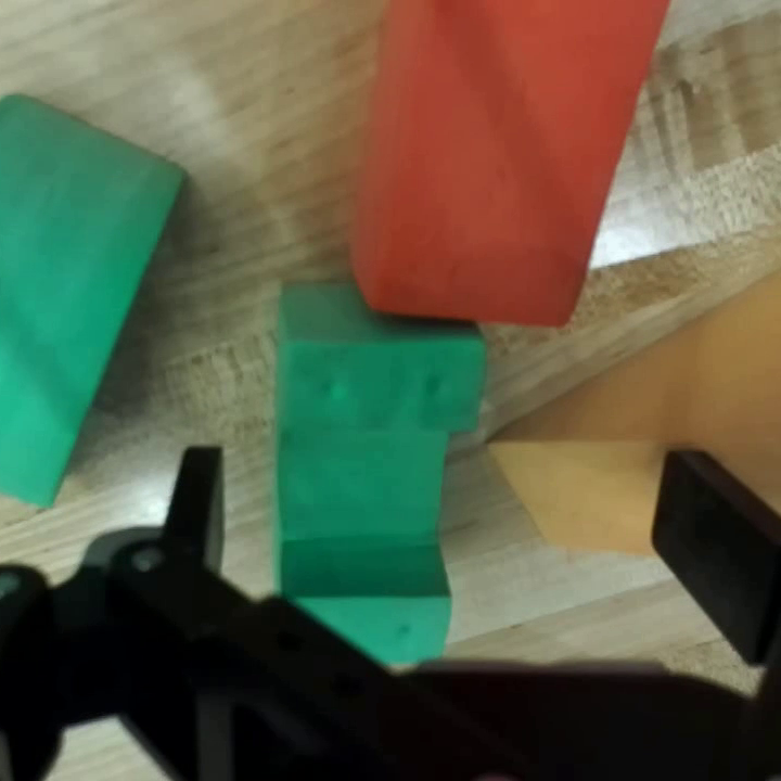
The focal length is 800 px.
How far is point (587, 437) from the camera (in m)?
0.174
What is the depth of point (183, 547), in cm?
11.9
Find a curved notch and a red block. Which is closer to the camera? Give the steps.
Curved notch: at (361, 487), depth: about 17.0 cm
Red block: at (491, 163), depth: about 12.8 cm
Comparison: 12.8 < 17.0
Closer: red block
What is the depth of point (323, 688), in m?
0.083
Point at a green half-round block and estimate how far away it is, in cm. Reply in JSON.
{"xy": [25, 305], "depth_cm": 13.6}
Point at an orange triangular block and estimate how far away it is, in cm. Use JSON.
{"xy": [752, 368], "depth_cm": 15.9}
